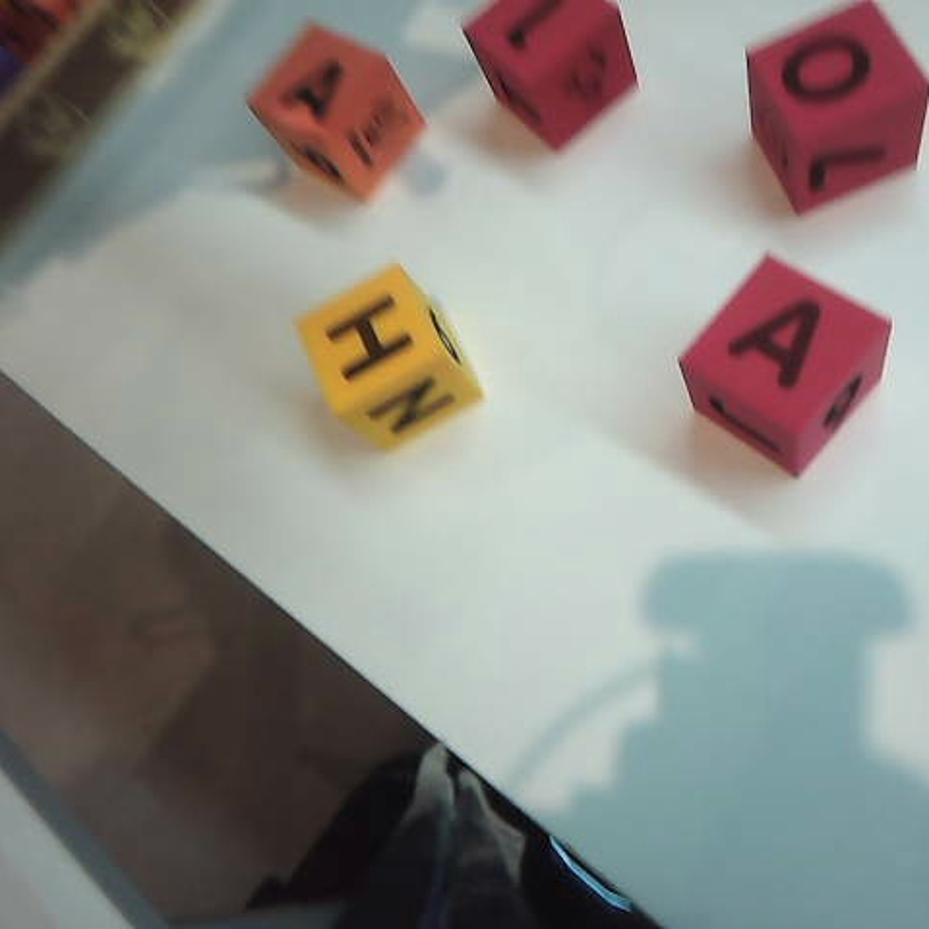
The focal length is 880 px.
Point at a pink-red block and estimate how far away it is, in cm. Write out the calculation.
Pixel: (788, 357)
Endpoints: (729, 431), (841, 294)
Size in the image = √((841 − 729)² + (431 − 294)²) = 177 px
Physical size ≈ 6.3 cm
Distance from the camera = focal length × physical size / size in the image = 880 × 6.3 / 177 = 31.3 cm
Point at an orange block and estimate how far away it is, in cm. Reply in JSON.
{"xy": [333, 101], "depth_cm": 39.2}
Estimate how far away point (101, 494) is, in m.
1.39
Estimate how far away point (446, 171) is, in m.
0.43
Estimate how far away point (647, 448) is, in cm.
35.4
